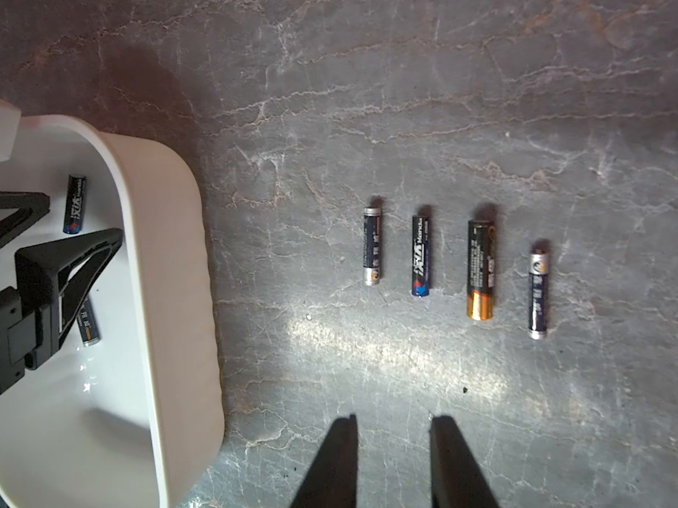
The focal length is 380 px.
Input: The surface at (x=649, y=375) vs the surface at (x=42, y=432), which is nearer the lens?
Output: surface at (x=649, y=375)
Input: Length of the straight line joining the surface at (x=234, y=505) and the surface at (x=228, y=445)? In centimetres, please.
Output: 4.6
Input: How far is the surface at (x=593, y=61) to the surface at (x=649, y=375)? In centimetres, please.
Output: 14.9
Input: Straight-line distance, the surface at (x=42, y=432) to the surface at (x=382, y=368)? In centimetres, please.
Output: 26.7
